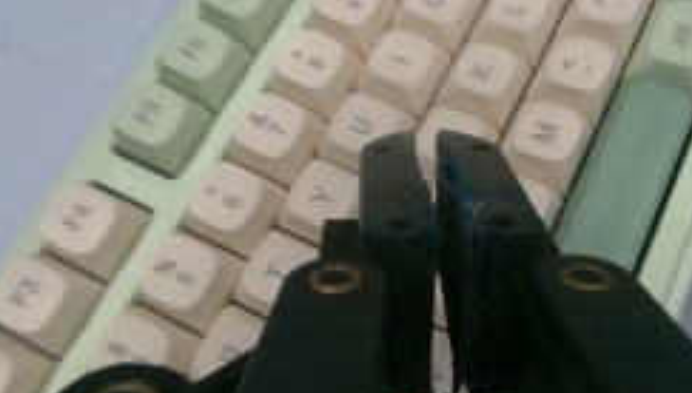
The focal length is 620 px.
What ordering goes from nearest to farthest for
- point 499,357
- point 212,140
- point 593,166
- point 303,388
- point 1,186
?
point 303,388 → point 499,357 → point 593,166 → point 212,140 → point 1,186

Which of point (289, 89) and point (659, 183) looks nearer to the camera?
point (659, 183)

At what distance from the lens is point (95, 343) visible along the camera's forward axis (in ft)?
0.438

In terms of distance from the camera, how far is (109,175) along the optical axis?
5.99 inches

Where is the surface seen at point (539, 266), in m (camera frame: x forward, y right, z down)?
(0.079, 0.026, 0.009)

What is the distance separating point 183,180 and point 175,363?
0.141ft

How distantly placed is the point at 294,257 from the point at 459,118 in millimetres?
47

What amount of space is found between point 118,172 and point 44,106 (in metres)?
0.074

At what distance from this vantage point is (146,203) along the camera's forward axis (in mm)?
148

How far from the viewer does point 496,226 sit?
0.270 ft

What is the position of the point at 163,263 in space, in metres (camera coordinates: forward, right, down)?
(0.133, -0.038, 0.014)

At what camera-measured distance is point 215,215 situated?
135mm

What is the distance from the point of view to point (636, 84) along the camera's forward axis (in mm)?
133

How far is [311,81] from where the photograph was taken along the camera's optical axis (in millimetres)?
145

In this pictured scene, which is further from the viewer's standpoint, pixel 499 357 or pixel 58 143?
pixel 58 143

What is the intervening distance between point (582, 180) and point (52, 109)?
166 millimetres

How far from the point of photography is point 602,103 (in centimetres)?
13.4

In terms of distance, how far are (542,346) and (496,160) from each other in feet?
0.119

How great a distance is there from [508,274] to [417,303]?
0.013 meters

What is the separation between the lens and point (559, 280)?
0.076 meters

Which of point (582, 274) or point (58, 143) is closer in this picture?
point (582, 274)

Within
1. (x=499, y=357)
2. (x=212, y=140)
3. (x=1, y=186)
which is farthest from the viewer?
(x=1, y=186)

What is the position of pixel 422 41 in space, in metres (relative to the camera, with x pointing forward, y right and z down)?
(0.147, 0.018, -0.036)
